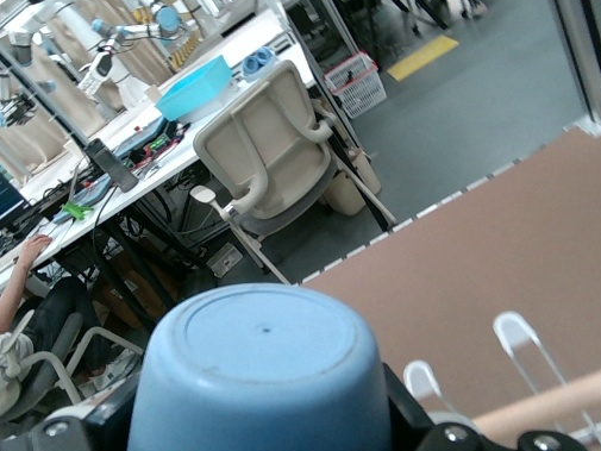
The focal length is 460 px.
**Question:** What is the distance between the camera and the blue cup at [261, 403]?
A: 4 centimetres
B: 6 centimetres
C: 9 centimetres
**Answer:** C

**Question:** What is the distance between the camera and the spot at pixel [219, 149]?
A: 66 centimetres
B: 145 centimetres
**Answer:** B

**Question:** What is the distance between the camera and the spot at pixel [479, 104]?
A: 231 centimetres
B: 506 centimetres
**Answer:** A

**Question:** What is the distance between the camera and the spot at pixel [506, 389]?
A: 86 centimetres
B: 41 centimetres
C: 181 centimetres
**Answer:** B

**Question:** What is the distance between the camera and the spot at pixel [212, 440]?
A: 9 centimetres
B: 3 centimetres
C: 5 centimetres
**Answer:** A

